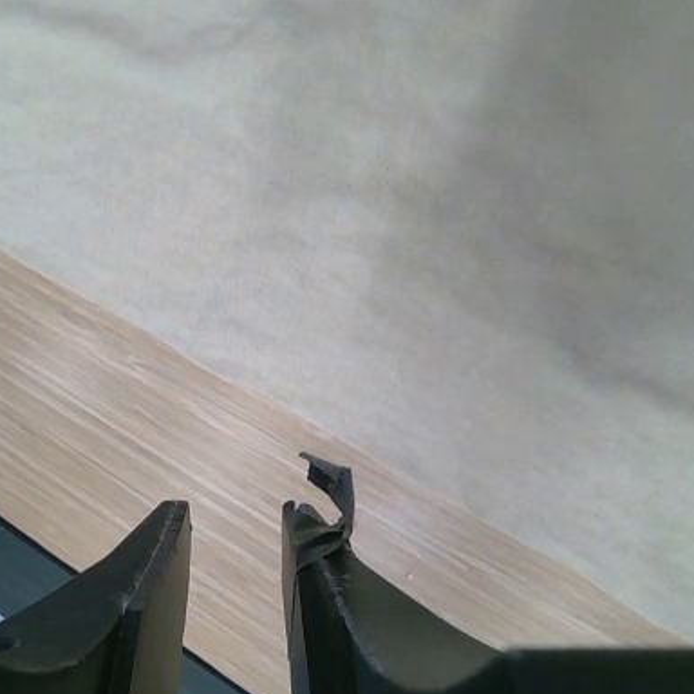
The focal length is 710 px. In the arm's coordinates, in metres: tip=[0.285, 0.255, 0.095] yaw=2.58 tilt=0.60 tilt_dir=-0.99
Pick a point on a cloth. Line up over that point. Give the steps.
Cloth: at (499, 232)
Spot straight below the gripper: (386, 352)
Offset right in the image ~ 0.024 m
Offset up in the image ~ 0.041 m
Image right, in the arm's axes = (cos(yaw), sin(yaw)) = (cos(2.58), sin(2.58)) = (-0.846, 0.533)
Image up, in the arm's axes = (-sin(yaw), cos(yaw)) = (-0.533, -0.846)
Move = offset right * image right + offset up * image up = 0.024 * (-0.846, 0.533) + 0.041 * (-0.533, -0.846) = (-0.042, -0.022) m
Goal = tip + move = (0.285, 0.255) + (-0.042, -0.022) = (0.243, 0.233) m
Length of the move = sqrt((-0.042)**2 + (-0.022)**2) = 0.047 m
Lined up to begin with (within 0.02 m)? 0.047 >= 0.02, so no
